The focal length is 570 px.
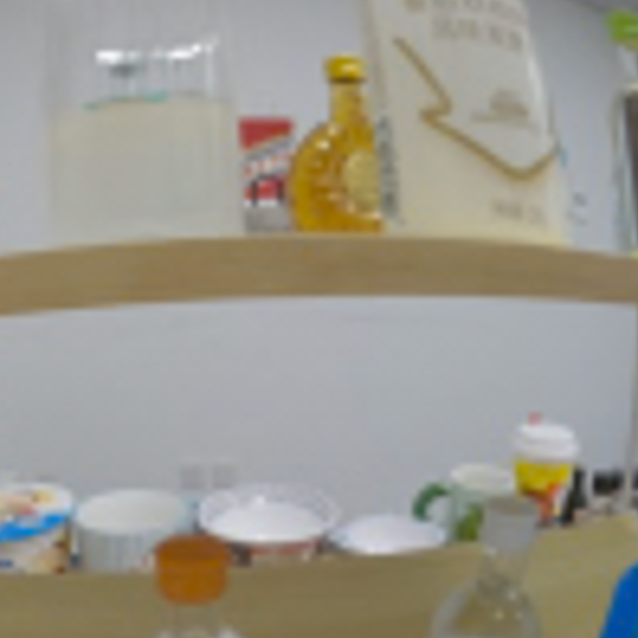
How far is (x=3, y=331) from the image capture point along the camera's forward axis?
5.752 feet

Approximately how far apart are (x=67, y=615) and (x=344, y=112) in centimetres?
27.7

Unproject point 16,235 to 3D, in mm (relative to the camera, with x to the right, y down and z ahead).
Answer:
(-1025, -327, 1749)

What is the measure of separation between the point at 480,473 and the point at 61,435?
1.63 m

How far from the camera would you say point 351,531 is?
60.8 cm

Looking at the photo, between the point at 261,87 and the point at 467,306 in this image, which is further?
the point at 467,306

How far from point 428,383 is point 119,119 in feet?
6.85

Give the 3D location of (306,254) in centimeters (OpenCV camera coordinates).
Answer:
(-0.2, -1.1, 10.0)

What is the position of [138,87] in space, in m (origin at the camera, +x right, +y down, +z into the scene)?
(-0.036, -0.052, 0.111)

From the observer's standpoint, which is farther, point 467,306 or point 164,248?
point 467,306

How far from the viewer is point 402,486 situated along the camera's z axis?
2138mm

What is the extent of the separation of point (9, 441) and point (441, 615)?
6.615 ft

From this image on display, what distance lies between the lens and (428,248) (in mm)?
106

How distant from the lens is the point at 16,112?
172.6cm

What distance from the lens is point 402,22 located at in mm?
131

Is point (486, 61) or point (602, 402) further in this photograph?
point (602, 402)

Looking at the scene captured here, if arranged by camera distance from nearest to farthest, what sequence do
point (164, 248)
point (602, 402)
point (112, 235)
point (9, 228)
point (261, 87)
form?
point (164, 248)
point (112, 235)
point (9, 228)
point (261, 87)
point (602, 402)

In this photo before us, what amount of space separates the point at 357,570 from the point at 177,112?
0.887 ft

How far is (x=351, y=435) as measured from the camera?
2.07m

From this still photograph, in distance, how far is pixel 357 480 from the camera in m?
2.09

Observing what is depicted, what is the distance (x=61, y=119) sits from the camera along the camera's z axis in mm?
111

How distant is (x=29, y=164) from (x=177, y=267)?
1.99 meters

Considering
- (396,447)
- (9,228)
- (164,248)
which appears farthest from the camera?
(396,447)
